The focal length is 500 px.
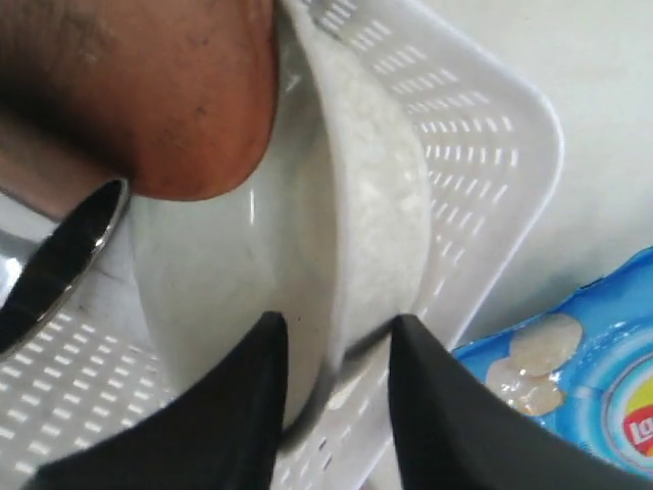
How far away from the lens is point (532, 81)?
0.201 m

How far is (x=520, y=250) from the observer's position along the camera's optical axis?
0.707 ft

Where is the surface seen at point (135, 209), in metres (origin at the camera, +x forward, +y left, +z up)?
(0.176, 0.066, 0.005)

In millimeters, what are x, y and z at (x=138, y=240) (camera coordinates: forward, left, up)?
(181, 67, -6)

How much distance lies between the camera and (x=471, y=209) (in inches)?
8.12

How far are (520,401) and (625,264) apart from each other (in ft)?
0.213

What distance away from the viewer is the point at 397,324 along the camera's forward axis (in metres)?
0.111

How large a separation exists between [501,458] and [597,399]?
15.1 cm

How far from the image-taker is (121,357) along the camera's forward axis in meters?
0.189

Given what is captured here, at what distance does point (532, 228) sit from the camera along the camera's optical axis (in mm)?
214

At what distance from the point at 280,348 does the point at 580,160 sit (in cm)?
16.7

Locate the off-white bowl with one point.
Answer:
[378, 204]

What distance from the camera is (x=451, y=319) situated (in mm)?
216

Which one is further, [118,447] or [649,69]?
[649,69]

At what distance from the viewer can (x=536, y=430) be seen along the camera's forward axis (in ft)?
0.234

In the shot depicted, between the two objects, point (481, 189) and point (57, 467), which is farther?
point (481, 189)

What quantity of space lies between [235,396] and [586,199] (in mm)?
188
